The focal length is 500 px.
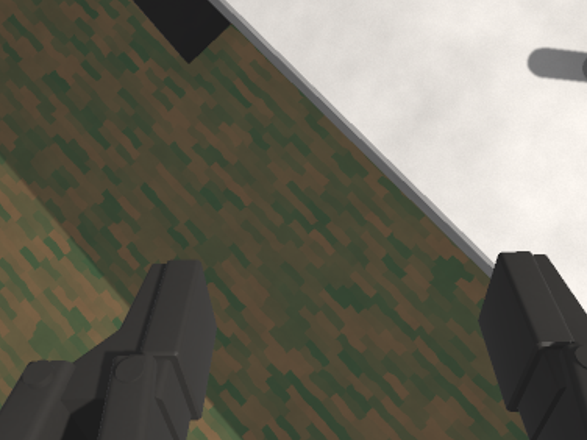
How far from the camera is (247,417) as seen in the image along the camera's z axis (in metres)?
1.045

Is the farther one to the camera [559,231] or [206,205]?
[206,205]

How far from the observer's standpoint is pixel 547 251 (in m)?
0.230

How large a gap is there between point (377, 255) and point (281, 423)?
1.315 feet

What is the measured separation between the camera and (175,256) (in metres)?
1.108

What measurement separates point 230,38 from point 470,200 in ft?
3.352

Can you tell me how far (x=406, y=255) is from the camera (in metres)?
1.030

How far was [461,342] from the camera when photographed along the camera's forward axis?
0.995m

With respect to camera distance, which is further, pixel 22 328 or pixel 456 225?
pixel 22 328

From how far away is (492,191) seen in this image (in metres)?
0.237

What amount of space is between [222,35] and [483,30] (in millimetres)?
996

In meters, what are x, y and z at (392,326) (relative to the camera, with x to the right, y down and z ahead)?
(0.205, 0.222, 1.019)

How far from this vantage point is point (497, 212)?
0.773 feet

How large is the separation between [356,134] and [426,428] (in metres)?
0.900

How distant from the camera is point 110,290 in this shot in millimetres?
1122

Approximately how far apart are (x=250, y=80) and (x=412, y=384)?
74.6 centimetres

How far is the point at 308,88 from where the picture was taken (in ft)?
0.855

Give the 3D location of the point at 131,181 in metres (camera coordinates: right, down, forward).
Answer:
(-0.364, -0.087, 1.143)

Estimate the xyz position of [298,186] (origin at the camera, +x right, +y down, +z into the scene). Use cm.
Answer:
(1.2, -7.3, 108.2)

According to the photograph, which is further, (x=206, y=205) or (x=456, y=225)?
(x=206, y=205)

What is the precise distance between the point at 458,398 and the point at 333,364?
260 mm
